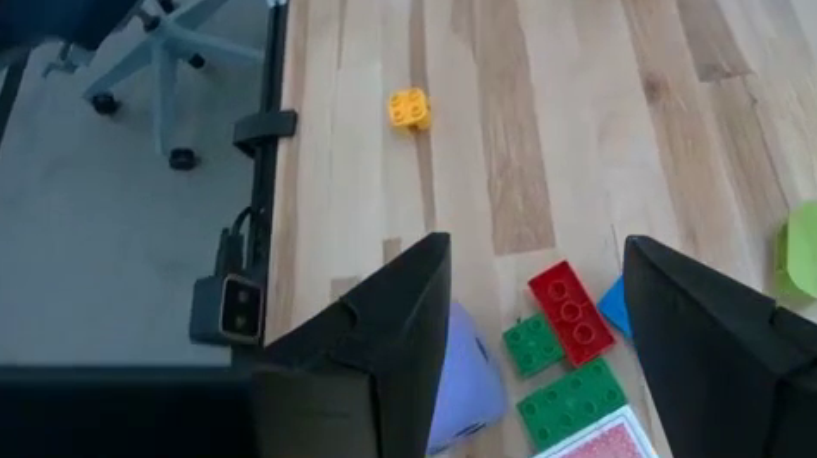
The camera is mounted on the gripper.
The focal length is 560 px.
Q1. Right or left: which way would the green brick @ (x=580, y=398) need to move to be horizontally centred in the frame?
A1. left

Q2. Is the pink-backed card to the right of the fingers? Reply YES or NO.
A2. YES

